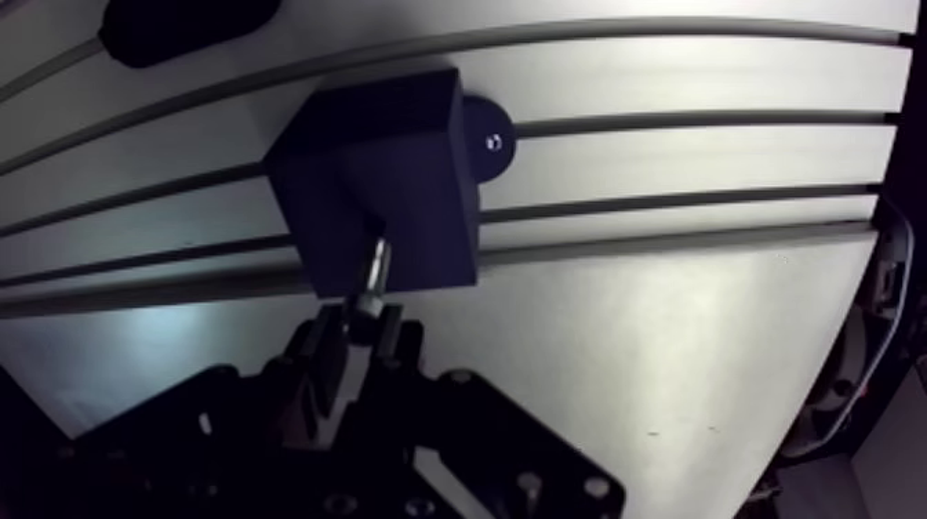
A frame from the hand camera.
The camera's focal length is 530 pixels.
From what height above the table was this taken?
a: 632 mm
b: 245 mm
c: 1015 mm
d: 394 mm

b

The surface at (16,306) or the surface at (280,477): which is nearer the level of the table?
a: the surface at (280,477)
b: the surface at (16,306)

b

